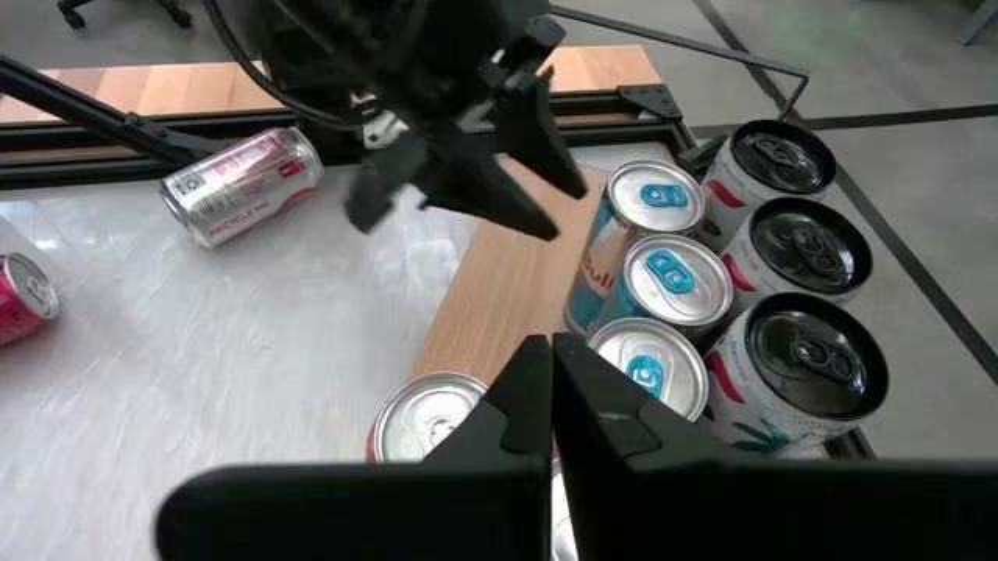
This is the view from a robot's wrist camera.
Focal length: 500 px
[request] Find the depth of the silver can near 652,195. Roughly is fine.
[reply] 0.26 meters.
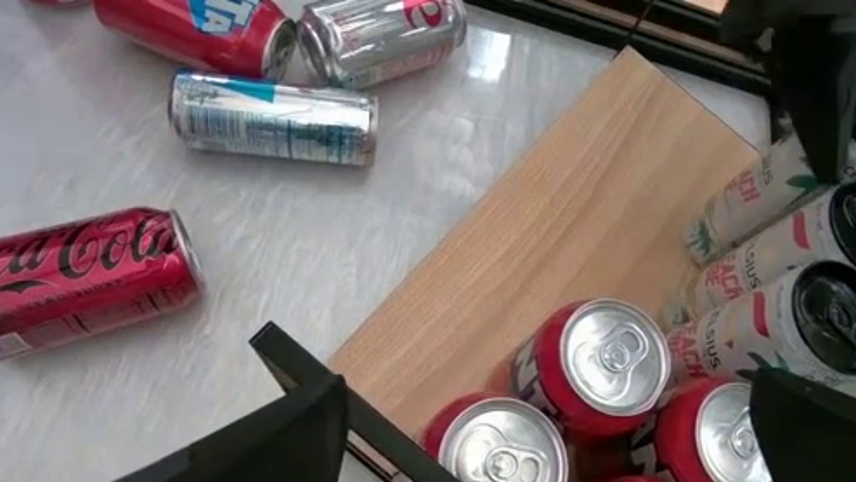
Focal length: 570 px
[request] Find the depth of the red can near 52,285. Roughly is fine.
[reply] 0.29 meters.
